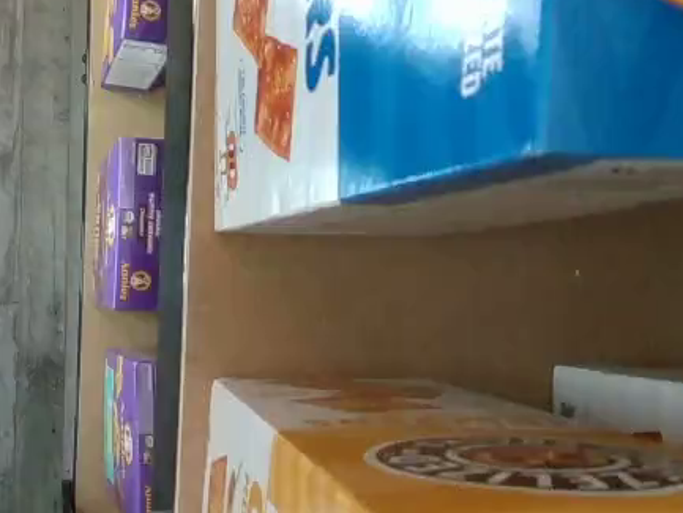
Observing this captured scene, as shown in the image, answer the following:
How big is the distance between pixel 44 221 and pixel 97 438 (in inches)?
9.22

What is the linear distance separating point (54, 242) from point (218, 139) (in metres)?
0.73

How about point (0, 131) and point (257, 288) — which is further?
point (0, 131)

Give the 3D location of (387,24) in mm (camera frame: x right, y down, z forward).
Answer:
(8, -40, 167)

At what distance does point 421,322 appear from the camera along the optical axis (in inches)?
13.31

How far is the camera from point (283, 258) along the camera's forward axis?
0.32 meters

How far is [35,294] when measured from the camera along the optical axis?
3.231ft

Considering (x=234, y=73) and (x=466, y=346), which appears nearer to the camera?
(x=234, y=73)

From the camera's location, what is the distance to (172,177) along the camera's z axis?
1.166 feet

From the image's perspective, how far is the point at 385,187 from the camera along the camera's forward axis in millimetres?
165

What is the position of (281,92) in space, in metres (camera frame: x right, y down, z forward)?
(-0.015, -0.040, 0.232)

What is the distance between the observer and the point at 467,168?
0.14 metres

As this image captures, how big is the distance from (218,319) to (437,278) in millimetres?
81

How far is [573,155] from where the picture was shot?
0.12 meters

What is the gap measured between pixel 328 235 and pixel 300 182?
11.2 cm

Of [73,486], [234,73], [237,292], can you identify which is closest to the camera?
[234,73]

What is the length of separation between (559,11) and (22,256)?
937 millimetres

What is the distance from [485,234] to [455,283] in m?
0.02

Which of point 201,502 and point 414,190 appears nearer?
point 414,190

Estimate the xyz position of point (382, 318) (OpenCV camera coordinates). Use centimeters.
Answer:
(1.4, 2.2, 33.3)

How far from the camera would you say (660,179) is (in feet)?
0.47

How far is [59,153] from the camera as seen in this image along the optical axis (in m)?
1.00

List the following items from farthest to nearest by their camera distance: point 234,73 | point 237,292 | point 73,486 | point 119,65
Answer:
point 73,486 > point 119,65 > point 237,292 > point 234,73
